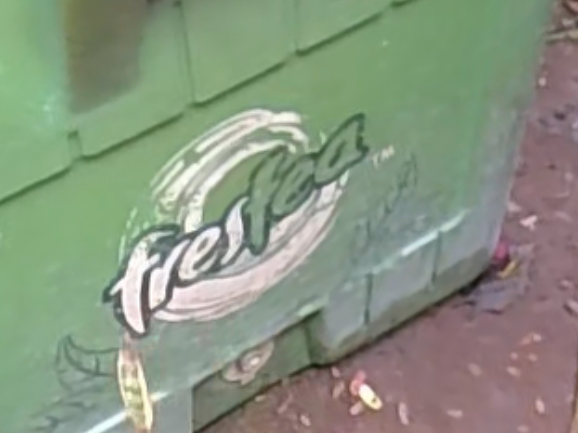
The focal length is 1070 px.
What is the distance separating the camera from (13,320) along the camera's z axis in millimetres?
478

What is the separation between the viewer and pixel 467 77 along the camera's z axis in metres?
0.578

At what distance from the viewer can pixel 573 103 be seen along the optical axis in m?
0.878

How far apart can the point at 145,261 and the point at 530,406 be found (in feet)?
0.983

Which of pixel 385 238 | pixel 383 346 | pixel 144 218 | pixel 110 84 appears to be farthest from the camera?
pixel 383 346

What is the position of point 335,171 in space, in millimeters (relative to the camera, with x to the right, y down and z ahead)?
(24, -23, 554)

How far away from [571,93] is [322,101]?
1.409 ft

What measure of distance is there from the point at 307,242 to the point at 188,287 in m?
0.076

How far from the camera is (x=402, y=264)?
0.659 m

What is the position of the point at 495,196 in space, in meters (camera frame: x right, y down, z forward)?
(0.128, -0.012, 0.682)

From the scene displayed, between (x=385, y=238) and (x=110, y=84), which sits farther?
(x=385, y=238)

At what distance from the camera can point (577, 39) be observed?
93.2cm

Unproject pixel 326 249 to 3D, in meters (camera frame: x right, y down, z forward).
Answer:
(0.021, 0.019, 0.601)

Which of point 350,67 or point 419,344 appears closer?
point 350,67

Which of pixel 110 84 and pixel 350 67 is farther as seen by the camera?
pixel 350 67

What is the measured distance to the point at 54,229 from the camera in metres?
0.454

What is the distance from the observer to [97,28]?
38.1cm

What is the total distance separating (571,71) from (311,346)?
0.370 metres

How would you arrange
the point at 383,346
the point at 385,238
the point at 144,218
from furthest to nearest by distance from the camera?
the point at 383,346 > the point at 385,238 > the point at 144,218

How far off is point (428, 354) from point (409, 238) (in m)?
0.106

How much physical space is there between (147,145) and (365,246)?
0.659ft

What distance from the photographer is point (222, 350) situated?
0.602m

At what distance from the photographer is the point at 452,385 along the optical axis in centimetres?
69.9
